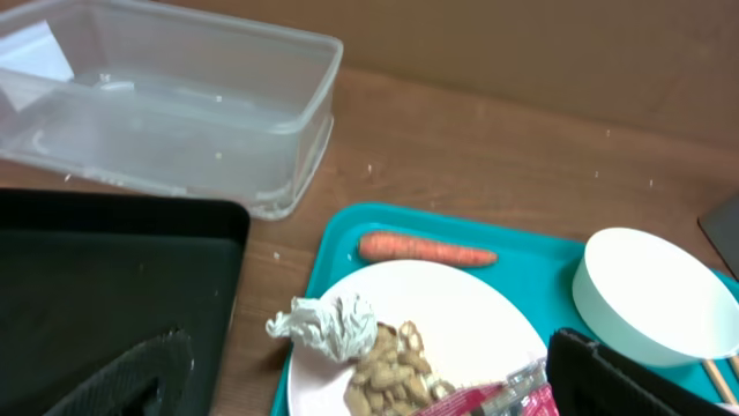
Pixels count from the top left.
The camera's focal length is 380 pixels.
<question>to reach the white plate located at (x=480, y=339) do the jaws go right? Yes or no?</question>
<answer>yes</answer>
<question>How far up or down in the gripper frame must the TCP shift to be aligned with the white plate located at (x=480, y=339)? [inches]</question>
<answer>5.6 down</answer>
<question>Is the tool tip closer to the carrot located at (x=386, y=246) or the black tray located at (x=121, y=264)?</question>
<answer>carrot</answer>
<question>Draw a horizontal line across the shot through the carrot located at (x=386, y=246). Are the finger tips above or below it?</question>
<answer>below</answer>
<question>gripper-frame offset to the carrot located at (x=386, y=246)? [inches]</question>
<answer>0.5 right, 3.7 down, 7.8 forward</answer>
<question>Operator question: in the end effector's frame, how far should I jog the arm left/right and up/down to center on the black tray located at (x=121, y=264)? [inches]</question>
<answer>7.8 left, 3.9 down</answer>
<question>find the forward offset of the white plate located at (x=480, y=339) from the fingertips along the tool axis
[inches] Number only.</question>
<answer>5.6</answer>
